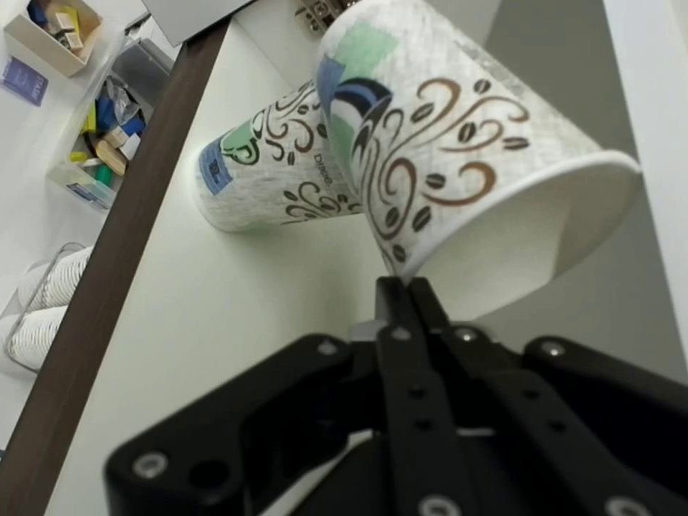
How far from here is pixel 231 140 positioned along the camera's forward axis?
0.305 metres

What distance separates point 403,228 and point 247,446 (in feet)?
0.310

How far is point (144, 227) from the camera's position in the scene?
0.295 meters

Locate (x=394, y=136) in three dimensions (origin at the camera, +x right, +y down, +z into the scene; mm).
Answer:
(17, -42, 183)

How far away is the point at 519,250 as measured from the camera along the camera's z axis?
218 mm

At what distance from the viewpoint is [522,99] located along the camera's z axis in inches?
6.86

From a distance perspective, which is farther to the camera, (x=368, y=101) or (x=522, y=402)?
(x=368, y=101)

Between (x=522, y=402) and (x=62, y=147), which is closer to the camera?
(x=522, y=402)

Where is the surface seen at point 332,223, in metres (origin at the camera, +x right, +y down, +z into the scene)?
(-0.011, -0.030, 0.458)

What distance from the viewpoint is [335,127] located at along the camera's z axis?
21.4 cm

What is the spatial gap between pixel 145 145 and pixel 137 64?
0.885 meters

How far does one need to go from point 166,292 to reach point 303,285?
13.5 cm

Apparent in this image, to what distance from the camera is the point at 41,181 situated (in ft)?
3.069

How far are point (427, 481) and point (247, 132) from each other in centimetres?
25.2

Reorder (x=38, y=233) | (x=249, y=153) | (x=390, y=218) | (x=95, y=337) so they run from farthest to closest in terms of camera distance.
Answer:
1. (x=38, y=233)
2. (x=249, y=153)
3. (x=95, y=337)
4. (x=390, y=218)

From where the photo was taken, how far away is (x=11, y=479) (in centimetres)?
23.4

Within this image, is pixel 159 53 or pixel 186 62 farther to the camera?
pixel 159 53

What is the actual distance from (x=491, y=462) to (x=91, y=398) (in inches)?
8.23

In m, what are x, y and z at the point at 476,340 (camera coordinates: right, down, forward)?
(0.032, 0.020, 0.129)

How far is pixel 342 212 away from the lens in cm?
28.6

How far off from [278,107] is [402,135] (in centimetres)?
12.3

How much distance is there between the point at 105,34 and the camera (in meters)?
1.120

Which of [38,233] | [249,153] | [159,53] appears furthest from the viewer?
[159,53]
